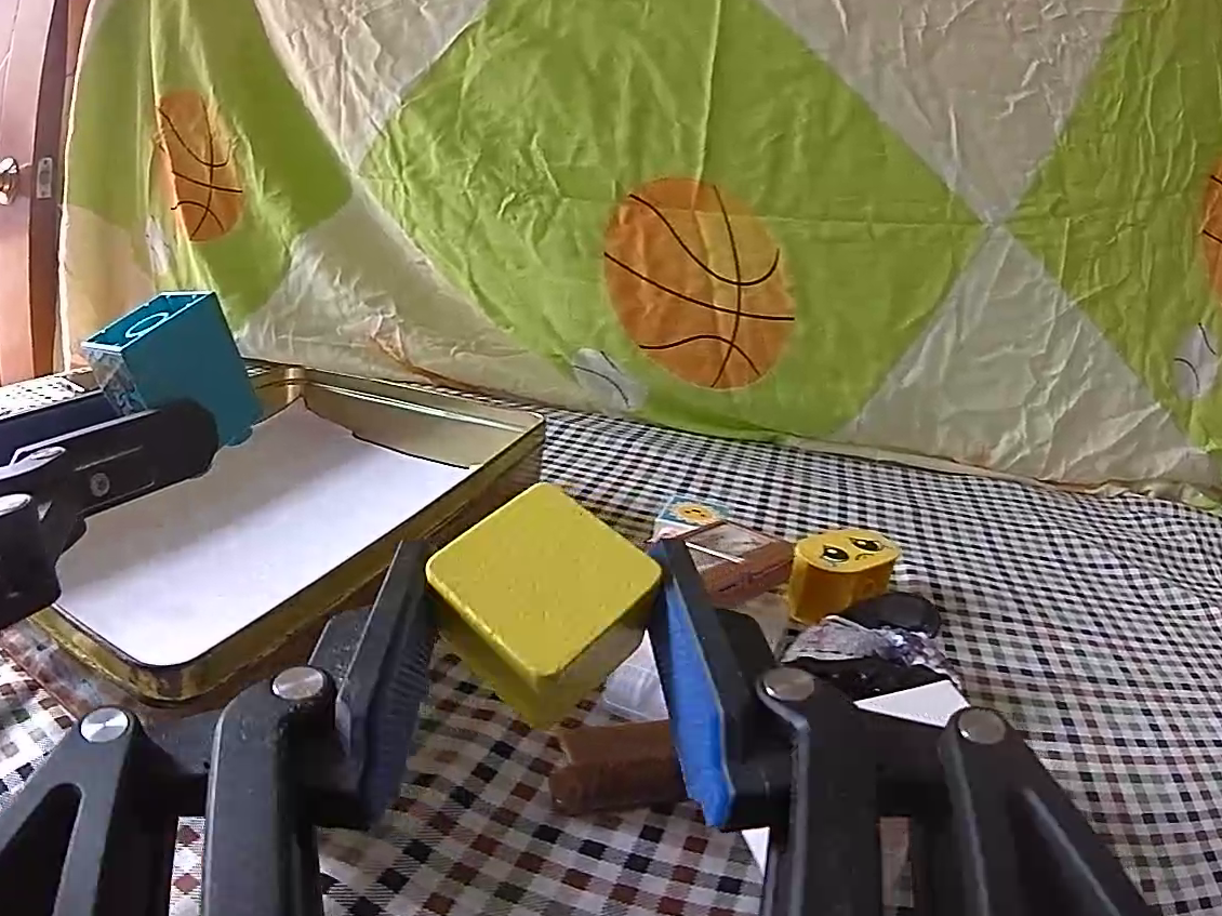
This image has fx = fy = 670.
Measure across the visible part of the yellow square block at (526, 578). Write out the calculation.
Physical size ≈ 3.3 cm
Endpoints: (474, 526), (615, 667)
Size in the image = √((615 - 474)² + (667 - 526)²) = 199 px
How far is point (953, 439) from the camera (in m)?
0.468
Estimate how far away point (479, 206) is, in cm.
53.8
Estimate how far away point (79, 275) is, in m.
0.658
